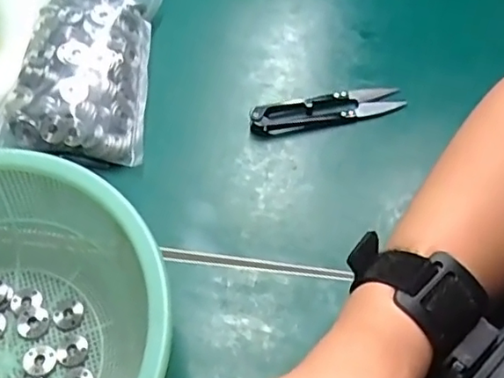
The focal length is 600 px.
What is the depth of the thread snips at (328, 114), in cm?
39.8
